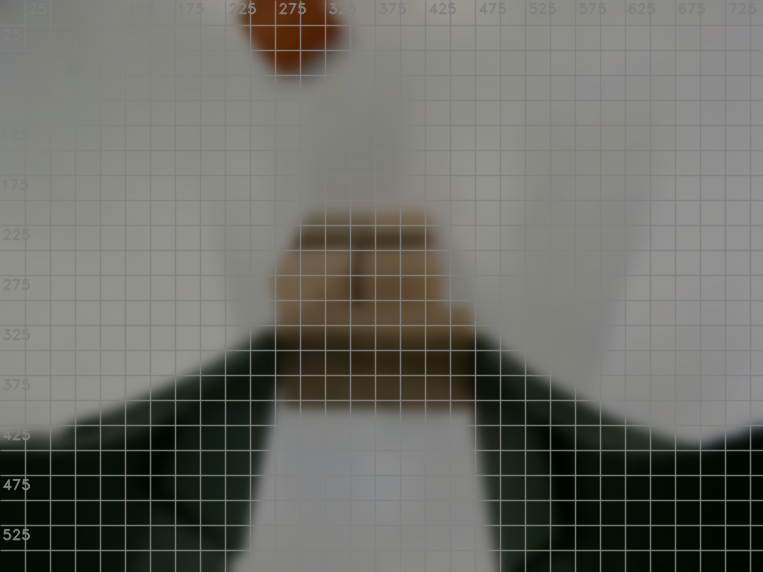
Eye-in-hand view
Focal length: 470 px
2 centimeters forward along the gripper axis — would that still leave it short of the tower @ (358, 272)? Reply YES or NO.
YES.
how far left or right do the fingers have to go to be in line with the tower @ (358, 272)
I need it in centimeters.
Best guess: 0.8 centimeters to the left.
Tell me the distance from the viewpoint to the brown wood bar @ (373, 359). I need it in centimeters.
I'd estimate 14.0 centimeters.
